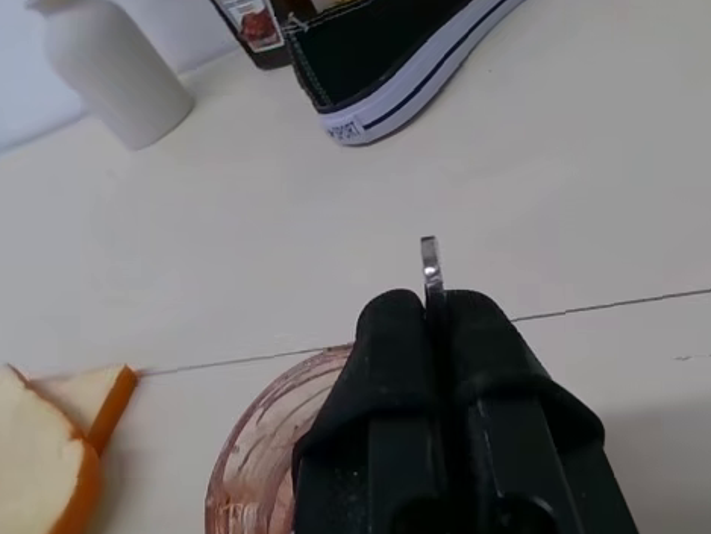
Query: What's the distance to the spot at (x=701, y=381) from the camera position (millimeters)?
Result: 167 millimeters
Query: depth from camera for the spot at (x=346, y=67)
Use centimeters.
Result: 32.2 centimeters
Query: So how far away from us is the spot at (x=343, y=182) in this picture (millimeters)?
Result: 335 millimeters
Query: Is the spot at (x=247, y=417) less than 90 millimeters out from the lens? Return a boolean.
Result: false
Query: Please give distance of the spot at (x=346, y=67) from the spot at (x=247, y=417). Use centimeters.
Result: 23.4 centimeters
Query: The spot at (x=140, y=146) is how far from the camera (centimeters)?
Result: 54.0 centimeters
